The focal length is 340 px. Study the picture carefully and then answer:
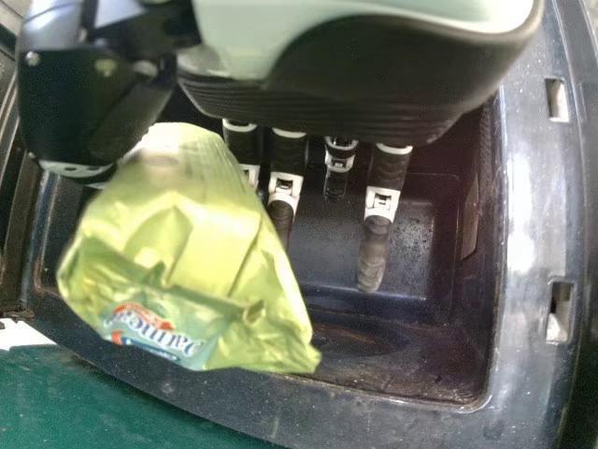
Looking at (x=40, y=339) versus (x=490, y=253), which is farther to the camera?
(x=40, y=339)

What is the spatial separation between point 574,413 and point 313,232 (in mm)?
394

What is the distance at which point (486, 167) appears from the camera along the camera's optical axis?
19.2cm

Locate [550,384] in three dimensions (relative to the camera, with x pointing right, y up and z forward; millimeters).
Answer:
(95, -73, 103)

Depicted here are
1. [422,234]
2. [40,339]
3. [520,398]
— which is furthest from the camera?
[422,234]

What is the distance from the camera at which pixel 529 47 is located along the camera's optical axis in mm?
136

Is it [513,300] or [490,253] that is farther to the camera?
[490,253]

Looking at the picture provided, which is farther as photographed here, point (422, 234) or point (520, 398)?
point (422, 234)

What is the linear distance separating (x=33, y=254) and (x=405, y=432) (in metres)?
0.289

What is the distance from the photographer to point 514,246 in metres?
0.124

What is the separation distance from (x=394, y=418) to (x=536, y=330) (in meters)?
0.068

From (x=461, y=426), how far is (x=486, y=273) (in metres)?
0.076

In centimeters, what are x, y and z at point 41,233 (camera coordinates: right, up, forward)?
(-21.8, -2.5, 22.2)

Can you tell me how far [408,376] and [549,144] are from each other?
0.131 m

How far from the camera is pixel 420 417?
0.389 ft

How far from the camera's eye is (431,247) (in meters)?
0.406

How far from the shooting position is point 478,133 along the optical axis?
22.6 cm

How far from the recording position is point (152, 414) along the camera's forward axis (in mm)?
156

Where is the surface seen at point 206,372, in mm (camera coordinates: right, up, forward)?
(-52, -84, 153)

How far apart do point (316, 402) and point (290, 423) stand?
0.017 m

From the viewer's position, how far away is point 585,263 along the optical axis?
10.7cm

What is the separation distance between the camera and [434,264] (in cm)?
39.9

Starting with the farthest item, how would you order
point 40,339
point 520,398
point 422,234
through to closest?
point 422,234, point 40,339, point 520,398
